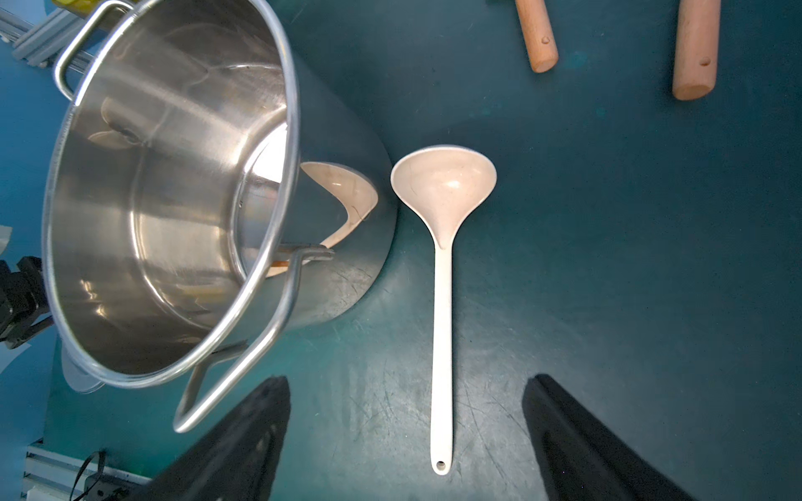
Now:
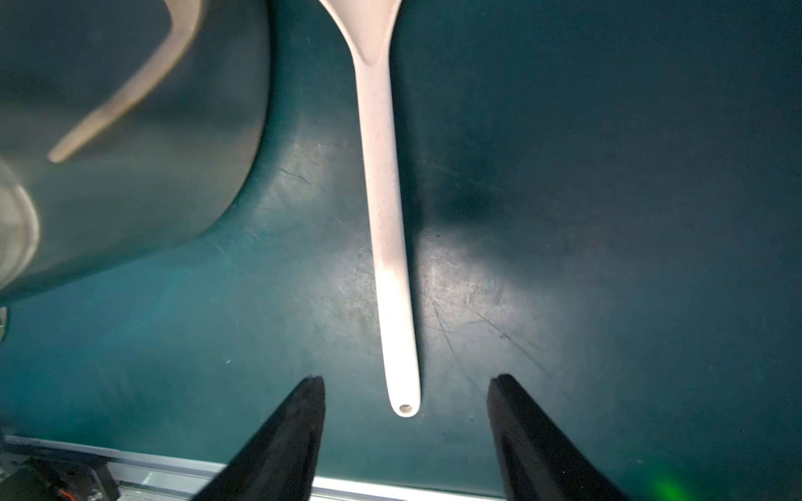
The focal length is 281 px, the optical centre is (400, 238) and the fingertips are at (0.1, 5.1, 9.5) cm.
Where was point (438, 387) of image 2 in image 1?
[465, 452]
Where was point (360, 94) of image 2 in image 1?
[436, 261]
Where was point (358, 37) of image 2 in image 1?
[438, 236]
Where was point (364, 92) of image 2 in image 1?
[438, 261]
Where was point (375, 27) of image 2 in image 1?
[447, 233]
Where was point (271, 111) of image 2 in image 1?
[387, 260]
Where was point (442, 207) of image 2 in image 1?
[474, 325]
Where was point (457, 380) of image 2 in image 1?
[478, 448]
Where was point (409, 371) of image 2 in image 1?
[447, 432]
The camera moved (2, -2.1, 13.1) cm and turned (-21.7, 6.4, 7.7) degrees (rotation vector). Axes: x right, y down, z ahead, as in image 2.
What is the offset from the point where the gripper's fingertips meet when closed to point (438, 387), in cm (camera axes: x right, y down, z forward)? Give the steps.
In image 1: (465, 452)
Lens distortion: small, but non-square pixels can throw off triangulation
Depth by eye ≈ 17.5 cm
Right of the camera ≈ 2.4 cm
Down from the camera ≈ 8.7 cm
From the fingertips = (right, down, depth) - fingertips = (2.4, 8.7, 17.5) - (0.1, 5.1, 9.5) = (2.3, 3.6, 8.0) cm
Between the fingers? no
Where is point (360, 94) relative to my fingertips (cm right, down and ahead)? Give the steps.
In image 1: (436, 261)
Lens distortion: small, but non-square pixels can throw off triangulation
Depth by eye ≈ 13.9 cm
Right of the camera ≈ -2.0 cm
Down from the camera ≈ -6.6 cm
From the fingertips = (right, down, depth) - fingertips = (-2.0, -6.6, 13.9) - (0.1, 5.1, 9.5) = (-2.1, -11.7, 4.4) cm
Between the fingers? no
